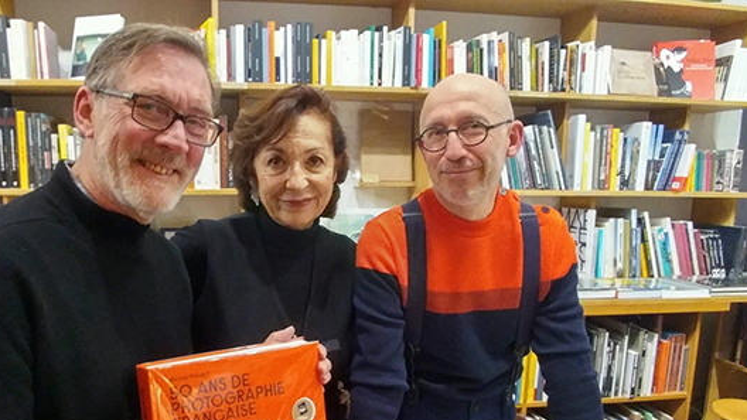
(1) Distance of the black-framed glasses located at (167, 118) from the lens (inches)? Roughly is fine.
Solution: about 33 inches
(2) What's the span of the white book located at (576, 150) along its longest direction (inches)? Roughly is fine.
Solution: about 9 inches
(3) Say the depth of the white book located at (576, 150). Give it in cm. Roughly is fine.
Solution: about 207 centimeters
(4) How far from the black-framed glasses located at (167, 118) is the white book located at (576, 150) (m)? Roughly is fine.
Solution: about 1.61 meters
